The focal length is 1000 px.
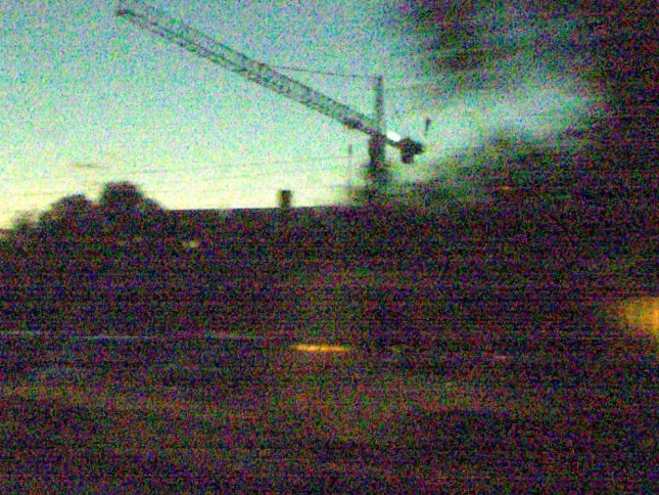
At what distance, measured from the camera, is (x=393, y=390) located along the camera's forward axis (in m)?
9.02

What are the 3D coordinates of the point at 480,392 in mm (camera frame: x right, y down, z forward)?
(1236, 1186, 8839)

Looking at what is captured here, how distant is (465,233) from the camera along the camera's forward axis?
42.8 ft

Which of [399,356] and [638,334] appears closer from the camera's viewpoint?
[399,356]

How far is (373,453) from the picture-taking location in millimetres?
8952

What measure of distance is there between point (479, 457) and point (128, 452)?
340 centimetres

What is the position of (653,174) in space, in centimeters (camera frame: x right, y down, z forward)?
(276, -60, 952)

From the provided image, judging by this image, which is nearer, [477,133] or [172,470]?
[172,470]

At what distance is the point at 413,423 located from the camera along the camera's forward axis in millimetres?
8885

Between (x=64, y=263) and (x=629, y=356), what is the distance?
106ft

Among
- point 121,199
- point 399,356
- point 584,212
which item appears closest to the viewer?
point 399,356

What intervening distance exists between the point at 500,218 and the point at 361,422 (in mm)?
3970

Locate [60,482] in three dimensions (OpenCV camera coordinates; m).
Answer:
(-2.68, 2.26, 9.69)

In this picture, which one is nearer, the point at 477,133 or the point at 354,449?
the point at 354,449

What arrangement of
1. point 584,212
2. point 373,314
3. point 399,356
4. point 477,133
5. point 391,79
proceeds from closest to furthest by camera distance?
point 399,356 → point 391,79 → point 373,314 → point 584,212 → point 477,133

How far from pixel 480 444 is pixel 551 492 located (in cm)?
69

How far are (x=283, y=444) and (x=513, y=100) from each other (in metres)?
4.15

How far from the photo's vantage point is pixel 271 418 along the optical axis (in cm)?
926

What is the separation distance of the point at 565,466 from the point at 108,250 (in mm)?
34369

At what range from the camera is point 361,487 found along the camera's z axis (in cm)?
1098

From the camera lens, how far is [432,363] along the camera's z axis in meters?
8.82

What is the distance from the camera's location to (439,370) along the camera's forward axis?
8766 millimetres

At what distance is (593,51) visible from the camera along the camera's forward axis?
408 inches
